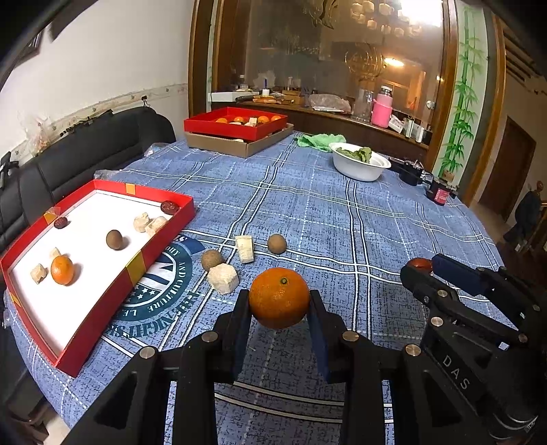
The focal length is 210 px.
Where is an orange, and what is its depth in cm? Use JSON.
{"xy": [279, 298], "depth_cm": 10.2}
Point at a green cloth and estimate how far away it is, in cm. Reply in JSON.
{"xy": [320, 141], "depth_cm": 57.1}
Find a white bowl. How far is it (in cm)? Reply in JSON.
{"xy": [359, 169], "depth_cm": 39.7}
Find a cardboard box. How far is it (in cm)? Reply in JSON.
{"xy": [239, 145], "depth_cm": 45.1}
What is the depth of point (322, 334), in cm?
8.2
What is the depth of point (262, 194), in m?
0.342
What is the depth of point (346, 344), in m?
0.071
